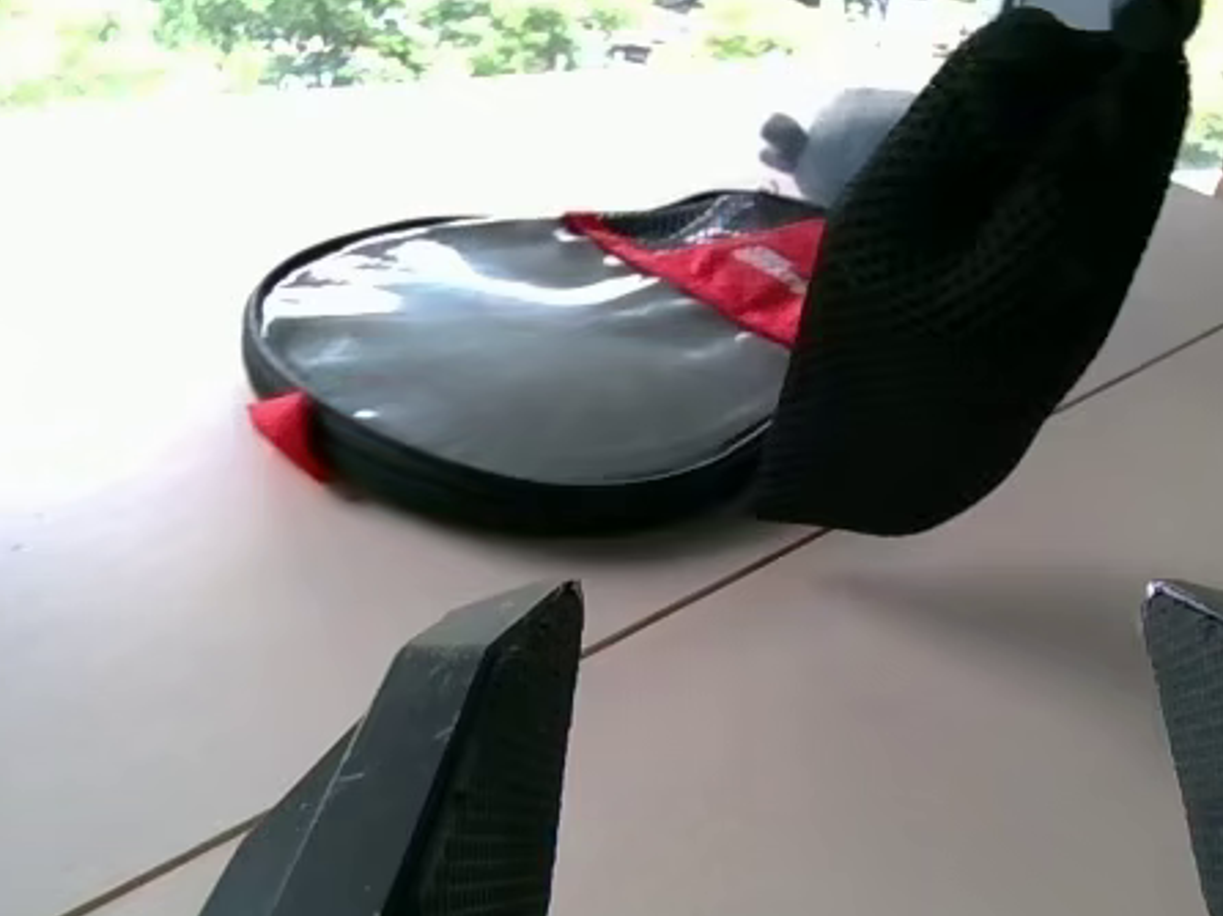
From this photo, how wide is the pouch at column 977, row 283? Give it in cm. 6 cm
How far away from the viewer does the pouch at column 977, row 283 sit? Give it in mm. 215 mm
